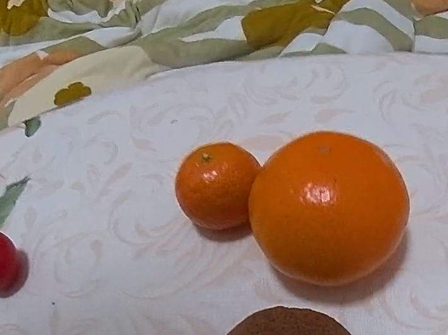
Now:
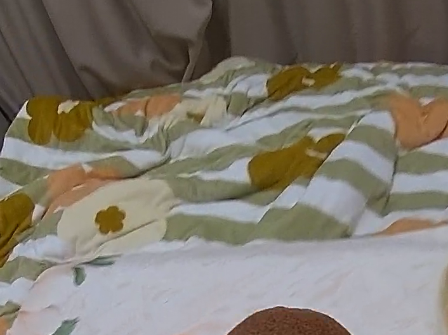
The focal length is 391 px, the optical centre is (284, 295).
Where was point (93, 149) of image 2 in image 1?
[49, 36]
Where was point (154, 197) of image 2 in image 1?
[126, 66]
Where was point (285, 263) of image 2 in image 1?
[359, 62]
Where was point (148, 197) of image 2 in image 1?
[118, 66]
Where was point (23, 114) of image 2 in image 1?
out of view
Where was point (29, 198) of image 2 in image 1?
out of view
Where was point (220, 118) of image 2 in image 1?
out of view
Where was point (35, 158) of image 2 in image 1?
out of view
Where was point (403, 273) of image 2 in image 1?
out of view
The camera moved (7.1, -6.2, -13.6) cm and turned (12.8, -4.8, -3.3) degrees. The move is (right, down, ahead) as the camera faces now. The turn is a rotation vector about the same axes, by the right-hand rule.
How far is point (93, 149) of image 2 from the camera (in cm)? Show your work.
Match in image 1: (49, 36)
Lens distortion: too large to triangulate
Depth ≈ 88.3 cm
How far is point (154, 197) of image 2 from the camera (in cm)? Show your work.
Match in image 1: (126, 66)
Lens distortion: too large to triangulate
Depth ≈ 74.2 cm
